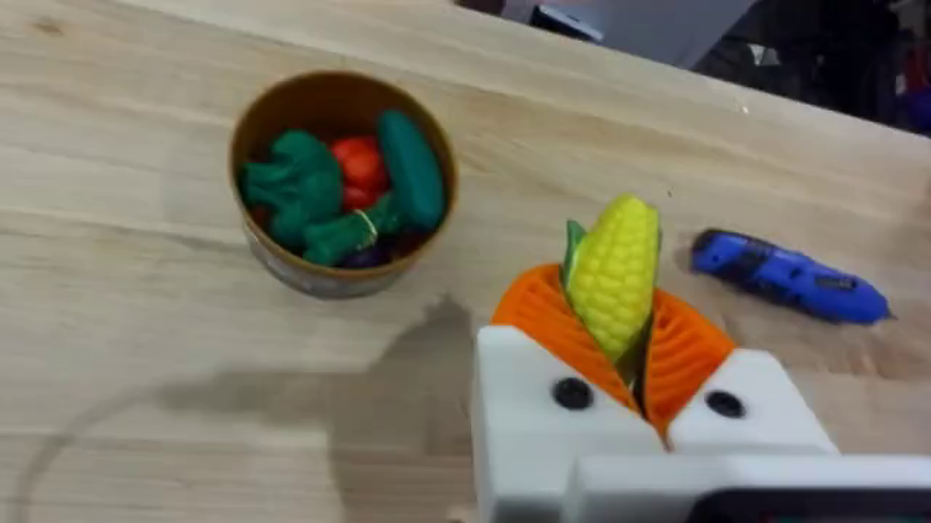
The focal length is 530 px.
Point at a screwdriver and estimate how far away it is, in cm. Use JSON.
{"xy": [787, 273], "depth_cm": 48.7}
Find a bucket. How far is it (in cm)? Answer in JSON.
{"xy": [344, 183], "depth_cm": 34.2}
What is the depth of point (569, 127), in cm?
51.6
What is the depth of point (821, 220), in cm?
58.1
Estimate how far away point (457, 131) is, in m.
0.477
